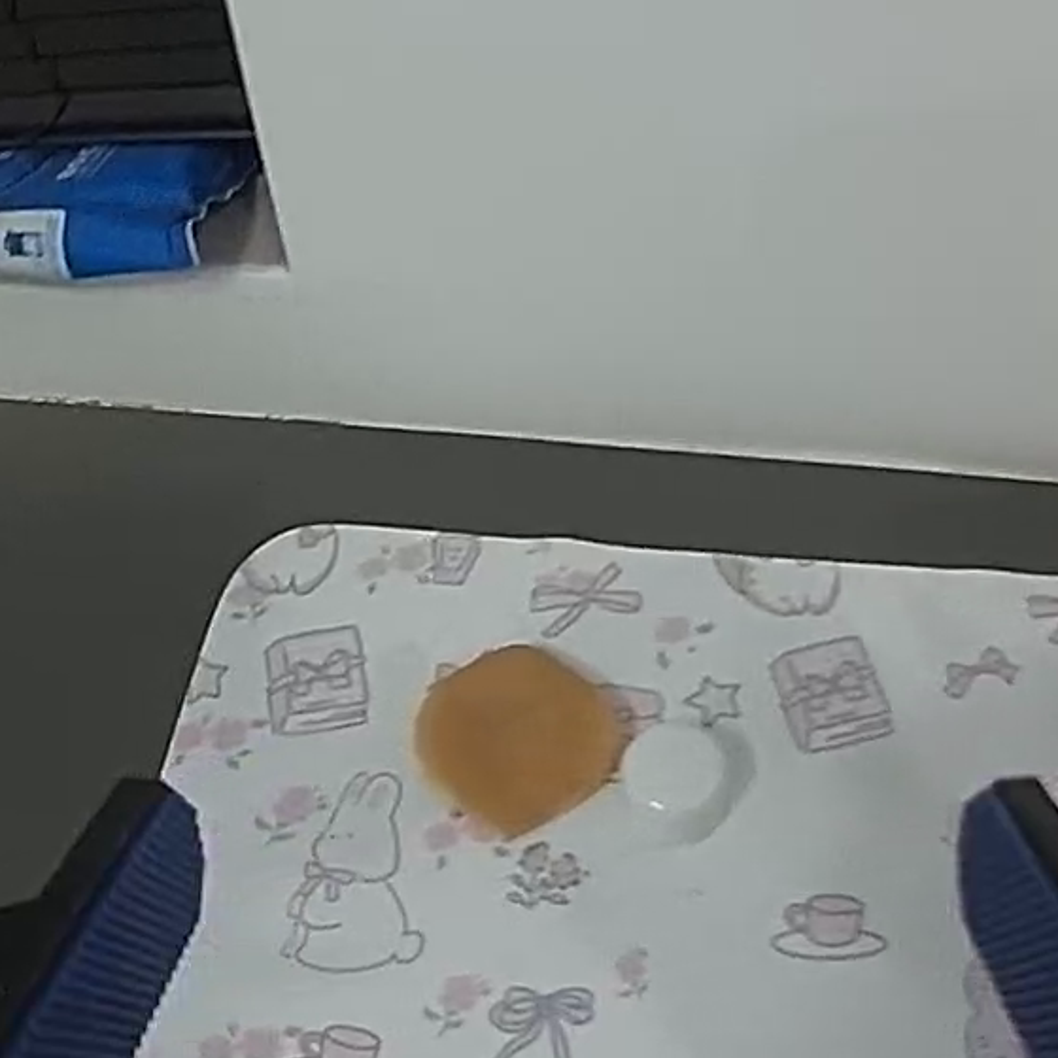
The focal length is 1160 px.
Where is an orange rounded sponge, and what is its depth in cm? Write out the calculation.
Position in the image: (516, 733)
Edges: (435, 783), (602, 687)
Size in pixels = √((602 − 435)² + (783 − 687)²) = 193 px
Physical size ≈ 6.4 cm
Distance = focal length × physical size / size in pixels = 1160 × 6.4 / 193 = 38.5 cm
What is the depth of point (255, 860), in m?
0.362
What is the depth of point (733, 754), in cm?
38.4
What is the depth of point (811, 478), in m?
0.460
